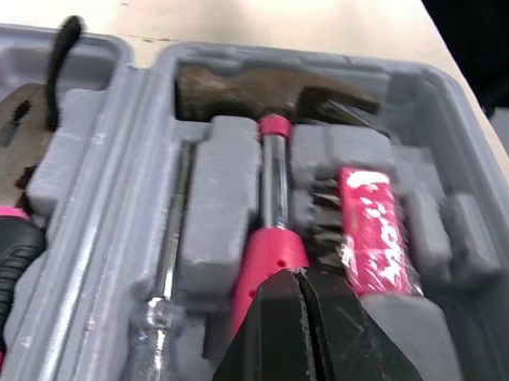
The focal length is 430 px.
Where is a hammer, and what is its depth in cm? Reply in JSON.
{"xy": [291, 94], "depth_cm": 15.7}
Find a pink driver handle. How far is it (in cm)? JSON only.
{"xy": [273, 248], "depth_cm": 11.6}
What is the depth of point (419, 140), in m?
0.164
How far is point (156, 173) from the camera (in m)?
0.131
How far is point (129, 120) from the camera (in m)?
0.141
